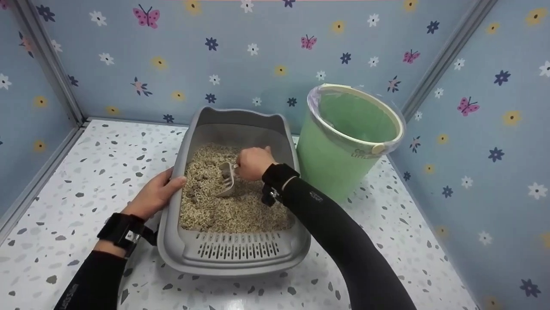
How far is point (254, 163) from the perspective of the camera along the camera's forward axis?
52.6 centimetres

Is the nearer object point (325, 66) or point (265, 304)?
point (265, 304)

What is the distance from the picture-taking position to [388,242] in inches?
26.25

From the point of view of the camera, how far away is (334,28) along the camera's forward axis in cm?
70.2

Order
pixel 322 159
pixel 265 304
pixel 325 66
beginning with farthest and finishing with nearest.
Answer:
pixel 325 66, pixel 322 159, pixel 265 304

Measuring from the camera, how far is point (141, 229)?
453 mm

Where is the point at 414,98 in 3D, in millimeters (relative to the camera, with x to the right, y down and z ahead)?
(521, -231, 887)

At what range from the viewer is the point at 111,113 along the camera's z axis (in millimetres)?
798

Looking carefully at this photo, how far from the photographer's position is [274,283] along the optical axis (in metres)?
0.523

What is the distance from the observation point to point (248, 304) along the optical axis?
487 millimetres

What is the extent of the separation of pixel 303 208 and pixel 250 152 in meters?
0.192

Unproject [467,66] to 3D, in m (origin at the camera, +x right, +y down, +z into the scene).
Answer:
(0.593, -0.291, 0.721)

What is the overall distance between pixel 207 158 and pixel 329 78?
1.657 ft

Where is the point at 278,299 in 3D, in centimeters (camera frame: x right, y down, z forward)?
(-0.7, 31.4, 50.3)

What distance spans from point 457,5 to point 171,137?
3.260ft

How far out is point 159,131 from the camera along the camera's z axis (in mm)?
780

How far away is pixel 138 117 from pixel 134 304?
620 millimetres

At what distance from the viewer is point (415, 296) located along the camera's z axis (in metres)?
0.574

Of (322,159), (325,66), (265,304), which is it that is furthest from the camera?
(325,66)

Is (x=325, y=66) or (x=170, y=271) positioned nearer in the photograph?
(x=170, y=271)

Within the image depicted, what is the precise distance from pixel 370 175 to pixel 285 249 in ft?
1.699

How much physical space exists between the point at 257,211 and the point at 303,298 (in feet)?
0.767
